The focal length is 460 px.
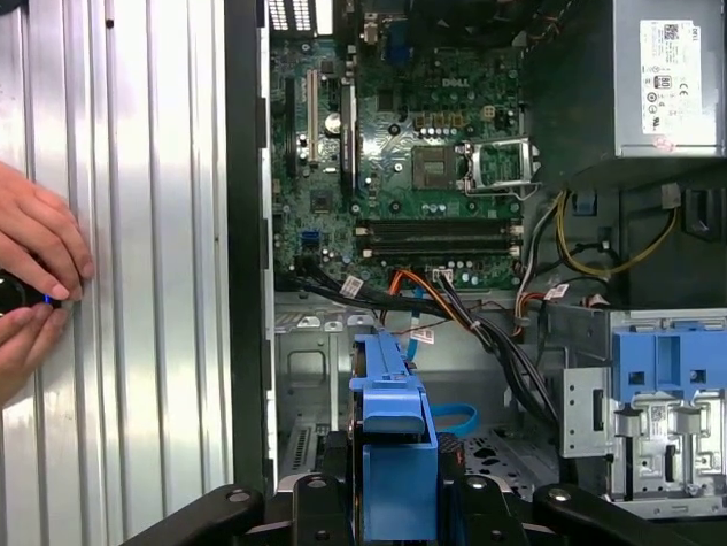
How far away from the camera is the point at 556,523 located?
10.2 centimetres

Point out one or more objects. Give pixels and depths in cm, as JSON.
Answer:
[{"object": "ribbed table", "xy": [145, 227], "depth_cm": 44.8}, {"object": "case wall", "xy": [248, 227], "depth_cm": 28.0}]

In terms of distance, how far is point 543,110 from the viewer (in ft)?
1.366

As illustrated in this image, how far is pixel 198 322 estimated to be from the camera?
1.481 feet

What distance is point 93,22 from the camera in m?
0.445

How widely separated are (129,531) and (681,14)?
64.0 cm

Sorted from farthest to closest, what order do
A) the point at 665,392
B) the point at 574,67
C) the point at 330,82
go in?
1. the point at 330,82
2. the point at 574,67
3. the point at 665,392

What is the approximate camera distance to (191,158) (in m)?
0.450

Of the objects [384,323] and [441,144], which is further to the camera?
[441,144]

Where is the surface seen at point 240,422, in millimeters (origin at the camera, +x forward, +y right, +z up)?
(280, -76, -92)

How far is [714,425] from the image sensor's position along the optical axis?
312 millimetres

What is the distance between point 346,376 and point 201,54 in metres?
0.351

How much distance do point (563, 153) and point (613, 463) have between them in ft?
0.793

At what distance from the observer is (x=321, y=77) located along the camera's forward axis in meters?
0.437

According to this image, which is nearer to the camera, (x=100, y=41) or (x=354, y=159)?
(x=354, y=159)

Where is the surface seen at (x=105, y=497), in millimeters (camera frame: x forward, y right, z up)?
(444, -257, -223)

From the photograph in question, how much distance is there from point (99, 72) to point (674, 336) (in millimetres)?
545

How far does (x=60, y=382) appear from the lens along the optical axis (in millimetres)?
442
